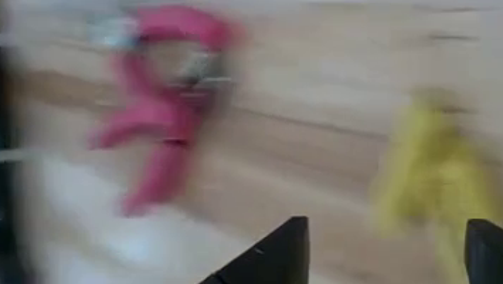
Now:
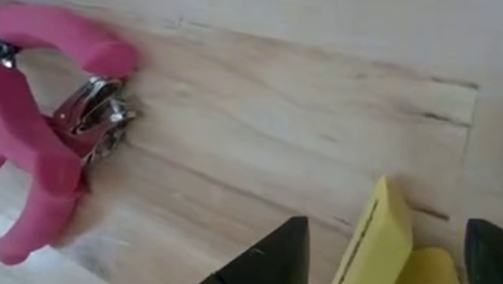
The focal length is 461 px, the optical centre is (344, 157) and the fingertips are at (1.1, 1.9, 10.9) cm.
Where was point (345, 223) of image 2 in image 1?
[392, 134]
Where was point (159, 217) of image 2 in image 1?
[251, 160]
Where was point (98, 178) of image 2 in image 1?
[202, 137]
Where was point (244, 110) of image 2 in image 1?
[315, 60]
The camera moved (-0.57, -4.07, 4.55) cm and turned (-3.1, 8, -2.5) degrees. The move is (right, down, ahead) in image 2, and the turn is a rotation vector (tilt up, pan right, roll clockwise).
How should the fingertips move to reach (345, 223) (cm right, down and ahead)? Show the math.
Match in image 1: (392, 134)
Lens distortion: small
With the camera's turn undone = (392, 134) rotated by (3.1, -8, 2.5) degrees = (329, 110)
Shift in y = 110 - 223 = -113 px
Pixels from centre = 110 - 157 = -47 px
Depth = (focal length · move down - pixels from centre · move ahead) / shift = (461 · (-4.07) - (-47) · 4.55) / (-113) = (-1876.27 - (-213.85)) / (-113) = -1662.42 / (-113) = 14.7 cm
Right of the camera = (x - centre x) · depth / focal length = (345 - 344) · 14.7 / 461 = 0.0 cm
Down from the camera = (y - centre y) · depth / focal length = (223 - 157) · 14.7 / 461 = 2.1 cm
Offset = (right, down, depth) - fingertips = (0.0, 2.1, 14.7) - (1.1, 1.9, 10.9) = (-1.1, 0.2, 3.8) cm
Between the fingers? no
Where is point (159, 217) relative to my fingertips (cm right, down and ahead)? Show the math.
Match in image 1: (251, 160)
Lens distortion: small
With the camera's turn undone = (251, 160) rotated by (3.1, -8, 2.5) degrees = (182, 129)
Shift in y = 129 - 217 = -88 px
Pixels from centre = 129 - 157 = -28 px
Depth = (focal length · move down - pixels from centre · move ahead) / shift = (461 · (-4.07) - (-28) · 4.55) / (-88) = (-1876.27 - (-127.4)) / (-88) = -1748.87 / (-88) = 19.9 cm
Right of the camera = (x - centre x) · depth / focal length = (159 - 344) · 19.9 / 461 = -8.0 cm
Down from the camera = (y - centre y) · depth / focal length = (217 - 157) · 19.9 / 461 = 2.6 cm
Offset = (right, down, depth) - fingertips = (-8.0, 2.6, 19.9) - (1.1, 1.9, 10.9) = (-9.1, 0.7, 9.0) cm
Between the fingers? no
